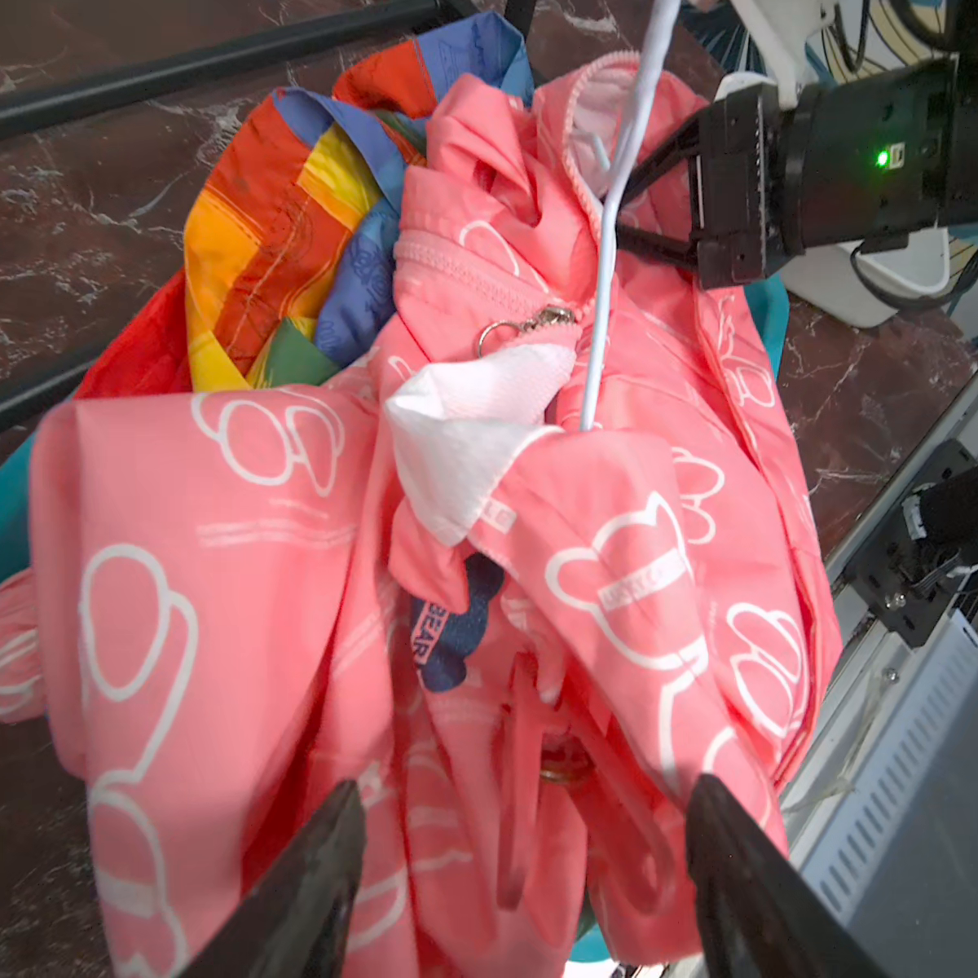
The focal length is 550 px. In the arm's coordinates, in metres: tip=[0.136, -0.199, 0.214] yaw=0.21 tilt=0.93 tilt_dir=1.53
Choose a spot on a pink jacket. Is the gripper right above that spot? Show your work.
Pink jacket: pixel (218, 593)
Where the gripper would land: (394, 764)
Gap right in the image ≈ -0.058 m
Gap up in the image ≈ 0.034 m
Image right, in the arm's axes = (cos(yaw), sin(yaw)) = (cos(0.21), sin(0.21)) = (0.978, 0.208)
Image up, in the arm's axes = (-sin(yaw), cos(yaw)) = (-0.208, 0.978)
Move = gap right · image right + gap up · image up = -0.058 · (0.978, 0.208) + 0.034 · (-0.208, 0.978) = (-0.064, 0.021) m
Goal = tip + move = (0.136, -0.199) + (-0.064, 0.021) = (0.072, -0.178) m
Distance to move = √((-0.064)² + 0.021²) = 0.067 m
Lined up (within 0.02 m)? 0.067 ≥ 0.02, so no
